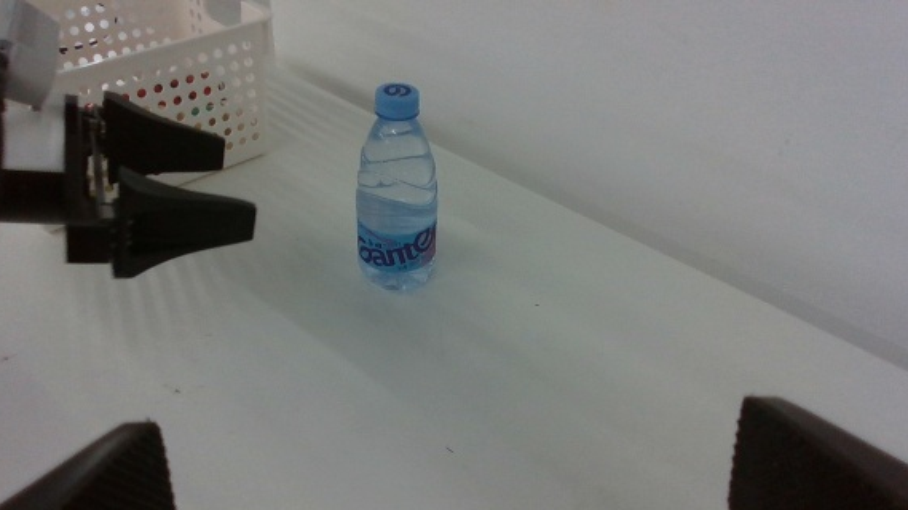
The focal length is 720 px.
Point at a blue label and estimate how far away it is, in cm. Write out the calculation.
Location: (396, 254)
Edges: (359, 247), (434, 247)
Span in the image = 434 − 359 = 75 px
Real span ≈ 6.1 cm
Depth = focal length × real span ÷ span in the image = 720 × 6.1 ÷ 75 = 58.6 cm
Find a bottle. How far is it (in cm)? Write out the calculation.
Location: (396, 196)
Edges: (396, 83), (396, 289)
Span in the image = 289 − 83 = 206 px
Real span ≈ 16.8 cm
Depth = focal length × real span ÷ span in the image = 720 × 16.8 ÷ 206 = 58.7 cm
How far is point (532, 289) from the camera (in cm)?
61.6
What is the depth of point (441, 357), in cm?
54.8
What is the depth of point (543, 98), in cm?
73.4
